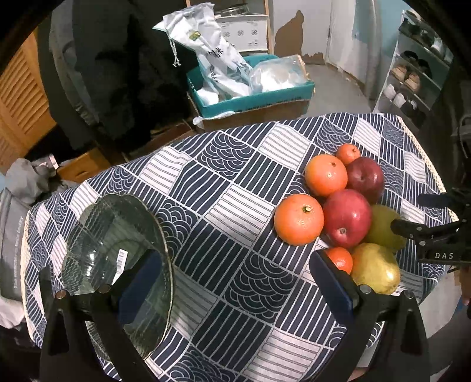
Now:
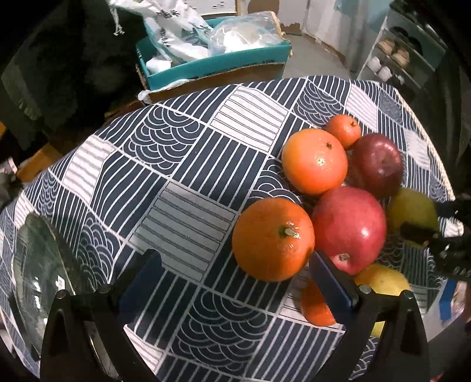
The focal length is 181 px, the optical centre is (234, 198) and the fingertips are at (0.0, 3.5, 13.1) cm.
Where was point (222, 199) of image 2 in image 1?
[266, 198]
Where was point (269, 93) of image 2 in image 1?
[297, 129]
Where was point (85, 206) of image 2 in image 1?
[162, 195]
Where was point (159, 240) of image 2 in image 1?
[225, 219]
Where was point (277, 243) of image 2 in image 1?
[302, 215]
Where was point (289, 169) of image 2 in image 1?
[309, 180]
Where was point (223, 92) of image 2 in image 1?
[266, 127]
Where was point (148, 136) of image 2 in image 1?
[215, 153]
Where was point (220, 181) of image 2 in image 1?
[265, 186]
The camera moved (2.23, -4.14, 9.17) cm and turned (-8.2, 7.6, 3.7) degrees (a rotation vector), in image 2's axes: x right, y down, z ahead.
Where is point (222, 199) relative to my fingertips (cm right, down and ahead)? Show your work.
In image 1: (266, 198)
Lens distortion: small
Corrected for the turn = (266, 198) rotated by (8.2, -7.6, -3.7) degrees = (241, 171)
Shift in y = 171 − 199 = -28 px
Pixels from centre = 171 − 198 = -27 px
Depth = (focal length × move down − pixels from centre × move ahead) ÷ shift = (181 × (-4.14) − (-27) × 9.17) ÷ (-28) = (-749.34 − (-247.59)) ÷ (-28) = -501.75 ÷ (-28) = 17.9 cm
Right of the camera = (x − centre x) × depth ÷ focal length = (222 − 234) × 17.9 ÷ 181 = -1.2 cm
Down from the camera = (y − centre y) × depth ÷ focal length = (199 − 198) × 17.9 ÷ 181 = 0.1 cm
Offset = (right, down, depth) − fingertips = (-1.2, 0.1, 17.9) − (0.0, 3.5, 13.1) = (-1.2, -3.4, 4.8) cm
Between the fingers? no
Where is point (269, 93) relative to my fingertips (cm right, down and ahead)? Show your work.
In image 1: (297, 129)
Lens distortion: too large to triangulate
Depth by eye ≈ 19.8 cm
Right of the camera ≈ 4.5 cm
Down from the camera ≈ -13.2 cm
Offset = (right, down, depth) − fingertips = (4.5, -13.2, 19.8) − (0.0, 3.5, 13.1) = (4.5, -16.7, 6.7) cm
Between the fingers? no
